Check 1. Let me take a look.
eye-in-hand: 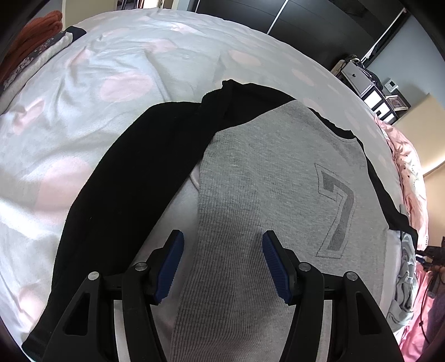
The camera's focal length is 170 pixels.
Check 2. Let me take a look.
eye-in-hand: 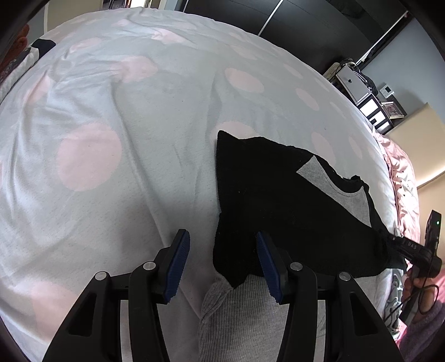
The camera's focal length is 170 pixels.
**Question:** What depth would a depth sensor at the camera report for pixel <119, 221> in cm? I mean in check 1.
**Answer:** 9.9 cm

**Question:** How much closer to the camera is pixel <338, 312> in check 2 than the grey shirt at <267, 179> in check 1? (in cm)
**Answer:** 10.1 cm

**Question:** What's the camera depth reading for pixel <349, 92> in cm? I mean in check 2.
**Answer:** 76.4 cm

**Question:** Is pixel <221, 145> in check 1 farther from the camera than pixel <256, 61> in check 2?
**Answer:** nope

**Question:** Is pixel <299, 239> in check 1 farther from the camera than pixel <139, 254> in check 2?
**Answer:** yep

